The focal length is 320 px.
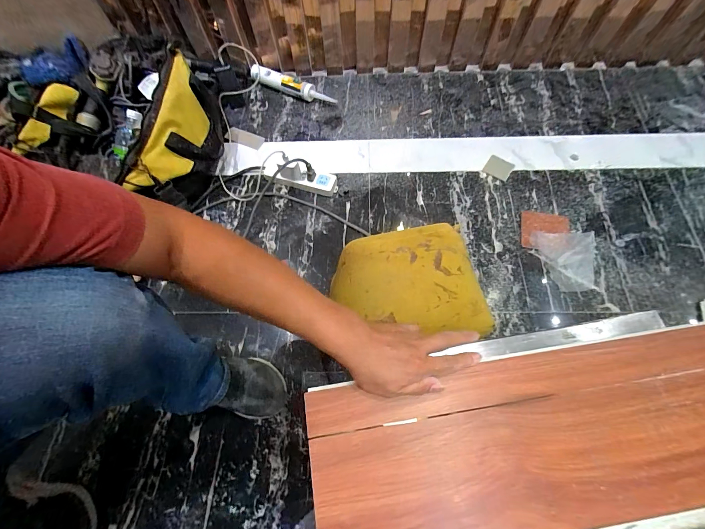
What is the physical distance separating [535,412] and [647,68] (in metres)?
1.305

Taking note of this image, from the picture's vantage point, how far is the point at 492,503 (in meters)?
0.347

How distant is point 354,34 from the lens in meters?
1.196

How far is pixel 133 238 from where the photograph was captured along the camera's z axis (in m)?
0.279

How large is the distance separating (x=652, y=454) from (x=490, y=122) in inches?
34.83

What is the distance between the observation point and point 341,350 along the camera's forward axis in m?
0.367

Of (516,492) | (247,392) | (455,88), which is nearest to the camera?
(516,492)

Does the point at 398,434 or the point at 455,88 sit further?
the point at 455,88

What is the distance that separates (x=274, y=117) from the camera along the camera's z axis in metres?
1.006

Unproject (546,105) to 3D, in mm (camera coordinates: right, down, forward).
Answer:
(608, -500, 991)

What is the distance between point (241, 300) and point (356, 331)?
13.8 centimetres

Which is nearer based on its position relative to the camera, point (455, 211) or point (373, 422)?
point (373, 422)

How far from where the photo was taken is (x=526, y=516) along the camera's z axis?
34.0cm

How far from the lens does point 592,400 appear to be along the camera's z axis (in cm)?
38.5

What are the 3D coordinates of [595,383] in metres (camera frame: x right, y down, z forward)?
(0.302, 0.148, 0.392)

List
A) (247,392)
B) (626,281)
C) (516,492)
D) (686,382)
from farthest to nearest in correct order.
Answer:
1. (626,281)
2. (247,392)
3. (686,382)
4. (516,492)

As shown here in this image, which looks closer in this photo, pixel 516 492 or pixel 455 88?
pixel 516 492

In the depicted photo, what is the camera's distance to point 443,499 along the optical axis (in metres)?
0.350

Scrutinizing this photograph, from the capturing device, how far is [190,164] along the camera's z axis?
30.95 inches

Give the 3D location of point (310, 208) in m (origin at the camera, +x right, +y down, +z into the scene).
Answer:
(-0.114, -0.152, 0.854)

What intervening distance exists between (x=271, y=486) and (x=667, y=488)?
1.949ft

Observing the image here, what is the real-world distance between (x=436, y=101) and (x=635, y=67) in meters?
0.691

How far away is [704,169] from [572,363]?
924 mm
